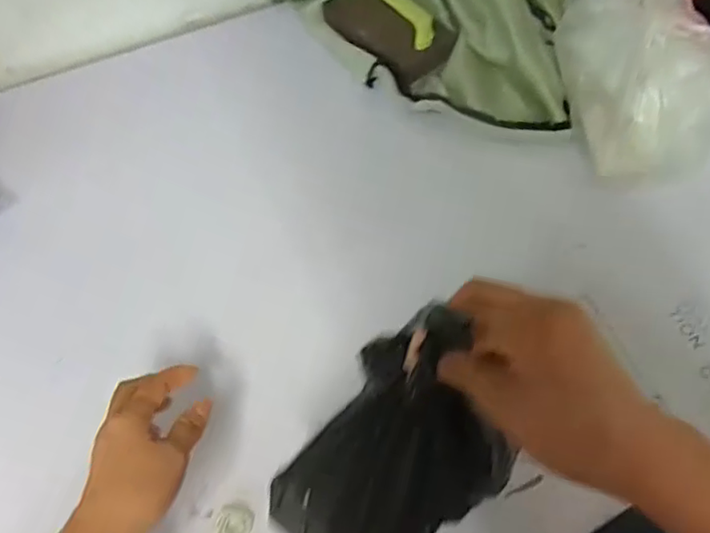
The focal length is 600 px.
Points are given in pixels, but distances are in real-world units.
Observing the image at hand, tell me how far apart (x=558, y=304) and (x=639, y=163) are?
1.221ft

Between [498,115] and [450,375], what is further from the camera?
[498,115]

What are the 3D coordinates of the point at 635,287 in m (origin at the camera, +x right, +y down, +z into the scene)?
(0.271, 0.020, 0.573)

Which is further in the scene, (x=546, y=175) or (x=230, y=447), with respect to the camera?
(x=546, y=175)

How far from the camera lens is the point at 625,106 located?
57.8 centimetres

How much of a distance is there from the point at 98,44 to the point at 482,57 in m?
0.519

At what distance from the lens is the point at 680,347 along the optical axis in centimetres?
54.5

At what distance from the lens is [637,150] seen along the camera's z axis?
0.580 metres

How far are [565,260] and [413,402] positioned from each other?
332 mm

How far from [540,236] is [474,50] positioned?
0.819 feet

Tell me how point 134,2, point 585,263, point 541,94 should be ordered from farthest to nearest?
point 134,2 → point 541,94 → point 585,263

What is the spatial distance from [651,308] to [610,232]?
82 millimetres

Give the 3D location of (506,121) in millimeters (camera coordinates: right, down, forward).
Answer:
(167, -160, 659)

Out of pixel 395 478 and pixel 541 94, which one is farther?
pixel 541 94

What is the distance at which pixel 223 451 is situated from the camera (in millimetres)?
524

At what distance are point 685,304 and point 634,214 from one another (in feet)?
0.323

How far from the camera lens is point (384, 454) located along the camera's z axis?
32.0 cm

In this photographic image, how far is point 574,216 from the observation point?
0.599 meters

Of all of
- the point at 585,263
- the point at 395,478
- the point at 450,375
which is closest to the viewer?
the point at 450,375

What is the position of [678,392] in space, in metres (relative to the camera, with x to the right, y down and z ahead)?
(0.288, 0.112, 0.527)

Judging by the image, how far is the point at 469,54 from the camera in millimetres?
706

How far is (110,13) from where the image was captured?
811 mm

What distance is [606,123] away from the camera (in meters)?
0.597
